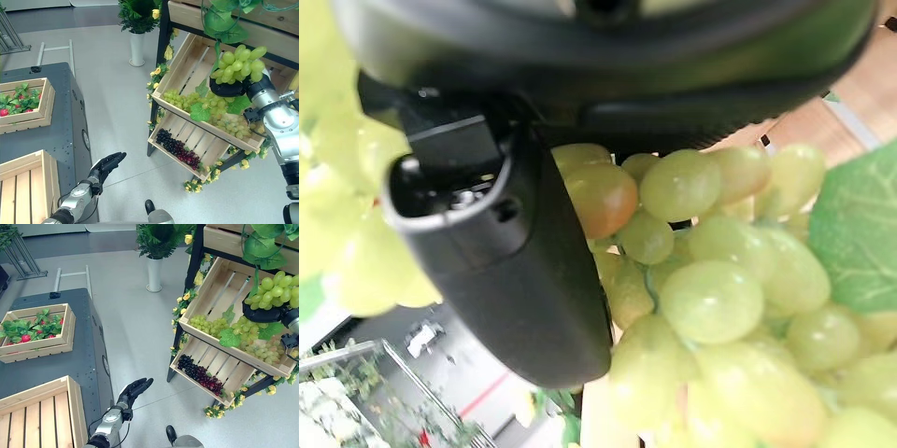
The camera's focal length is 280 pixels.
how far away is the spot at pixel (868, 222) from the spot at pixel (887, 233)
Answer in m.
0.005 m
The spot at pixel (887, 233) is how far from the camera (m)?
0.073 m
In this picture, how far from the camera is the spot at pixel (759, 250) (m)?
0.080 m
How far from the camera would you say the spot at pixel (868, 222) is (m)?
0.075 m
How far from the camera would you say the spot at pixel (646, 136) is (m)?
0.086 m
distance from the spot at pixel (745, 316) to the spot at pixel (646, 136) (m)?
0.058 m
